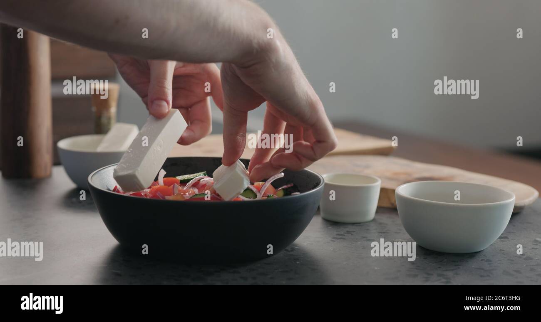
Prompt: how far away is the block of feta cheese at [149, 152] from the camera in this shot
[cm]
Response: 84.4cm

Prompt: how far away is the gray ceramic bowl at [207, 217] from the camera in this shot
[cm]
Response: 80.1cm

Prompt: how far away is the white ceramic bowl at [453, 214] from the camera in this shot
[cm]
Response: 85.7cm

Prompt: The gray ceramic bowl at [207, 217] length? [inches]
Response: 7.4in

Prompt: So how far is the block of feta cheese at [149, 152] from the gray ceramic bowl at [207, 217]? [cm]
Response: 9.1cm

